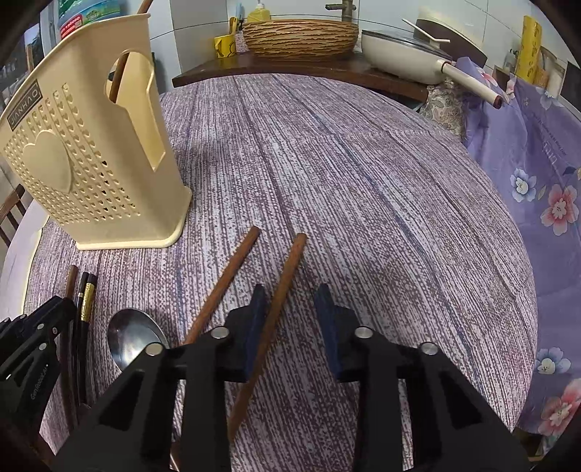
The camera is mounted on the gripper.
Q1. whats closer to the camera the spot at pixel 373,178 or the spot at pixel 355,416
A1. spot at pixel 355,416

Q2. Along the viewing direction, how far away is the spot at pixel 262,102, in centimeters? A rough figure will do. Leave out the unit.
A2. 29

Q3. Of the spot at pixel 303,423 and the spot at pixel 285,81, which has the smaller depth?
A3. spot at pixel 303,423

Q4. In this picture, how far from the camera is the spot at pixel 300,268, in centimeters? A rough figure will do. Leave out the unit.
A4. 14

Q5. If you stretched a string from the spot at pixel 303,423 straight to the spot at pixel 257,219, how long would it be, in centimeters? A rough figure will do. Leave out the unit.
A5. 14

Q6. In this picture, how far from the camera is the spot at pixel 257,219, in centimeters? A rough figure will do. Leave out the unit.
A6. 16

